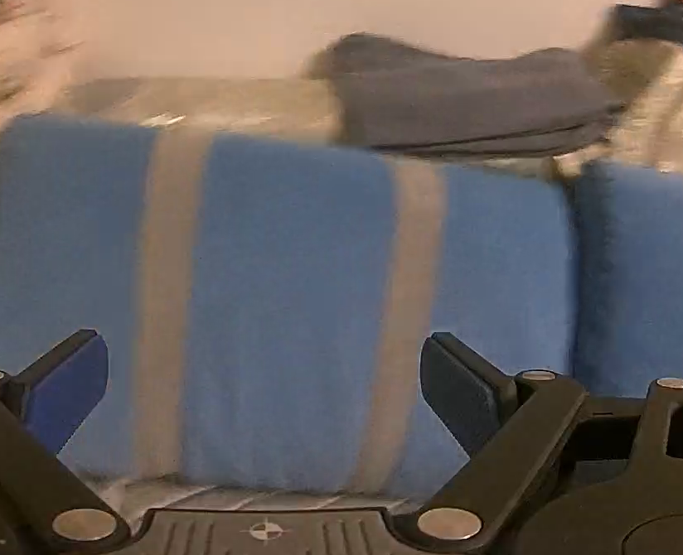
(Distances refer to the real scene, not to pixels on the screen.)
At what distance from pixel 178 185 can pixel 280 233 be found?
8.6 cm

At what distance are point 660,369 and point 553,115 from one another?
0.269 metres

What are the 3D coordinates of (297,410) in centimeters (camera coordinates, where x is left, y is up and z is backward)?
(3.5, -11.1, -50.2)

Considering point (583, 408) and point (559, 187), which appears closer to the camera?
point (583, 408)

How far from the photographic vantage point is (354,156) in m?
0.488

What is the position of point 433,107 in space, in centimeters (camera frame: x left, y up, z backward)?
(-9.2, 16.3, -57.5)

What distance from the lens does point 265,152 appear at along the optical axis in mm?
466

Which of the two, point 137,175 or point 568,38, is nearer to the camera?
point 137,175

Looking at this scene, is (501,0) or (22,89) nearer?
(22,89)

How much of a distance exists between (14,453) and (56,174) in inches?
16.87

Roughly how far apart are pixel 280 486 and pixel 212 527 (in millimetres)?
497

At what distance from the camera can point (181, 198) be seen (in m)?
0.452

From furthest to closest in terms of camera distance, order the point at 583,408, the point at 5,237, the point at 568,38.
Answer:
the point at 568,38
the point at 5,237
the point at 583,408

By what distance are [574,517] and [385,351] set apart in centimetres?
43.2

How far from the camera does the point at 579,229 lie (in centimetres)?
53.7

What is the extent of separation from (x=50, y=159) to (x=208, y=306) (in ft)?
0.576

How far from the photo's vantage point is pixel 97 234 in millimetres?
449

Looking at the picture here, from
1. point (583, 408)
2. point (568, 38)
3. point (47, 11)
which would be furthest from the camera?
point (568, 38)

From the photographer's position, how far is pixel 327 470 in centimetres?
52.4

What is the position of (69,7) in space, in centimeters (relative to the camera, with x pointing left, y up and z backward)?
(32.4, 32.0, -62.9)

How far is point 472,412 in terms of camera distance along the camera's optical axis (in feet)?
0.367

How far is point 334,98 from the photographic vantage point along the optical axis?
577 mm

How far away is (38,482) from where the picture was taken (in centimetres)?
6.6
